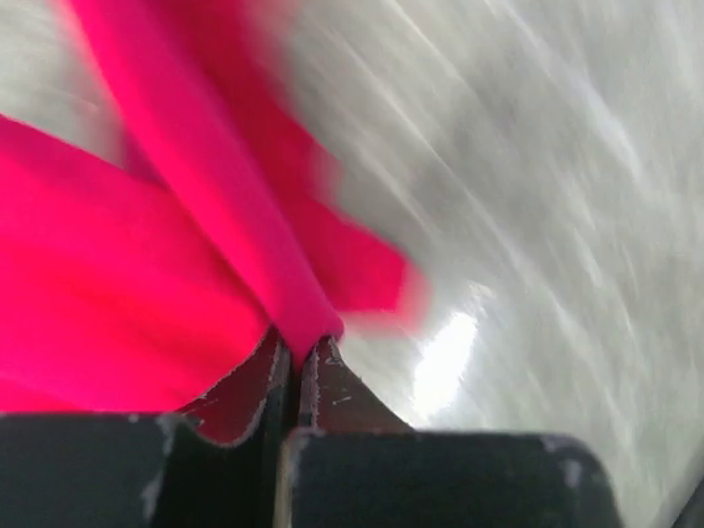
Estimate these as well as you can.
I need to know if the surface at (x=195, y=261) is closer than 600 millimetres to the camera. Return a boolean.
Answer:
True
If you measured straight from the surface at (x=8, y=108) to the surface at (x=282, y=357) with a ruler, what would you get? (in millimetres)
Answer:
Measured in 3D, the distance from the surface at (x=8, y=108) to the surface at (x=282, y=357) is 270 millimetres.
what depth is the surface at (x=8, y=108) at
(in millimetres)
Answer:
The surface at (x=8, y=108) is at a depth of 279 millimetres.
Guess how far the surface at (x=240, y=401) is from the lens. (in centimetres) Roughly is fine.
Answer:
From the lens, the surface at (x=240, y=401) is about 8 centimetres away.
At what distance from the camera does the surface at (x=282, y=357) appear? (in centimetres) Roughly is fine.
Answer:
Seen from the camera, the surface at (x=282, y=357) lies at a depth of 11 centimetres.
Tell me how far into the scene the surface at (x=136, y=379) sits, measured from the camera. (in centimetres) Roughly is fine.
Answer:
In this image, the depth of the surface at (x=136, y=379) is roughly 27 centimetres.
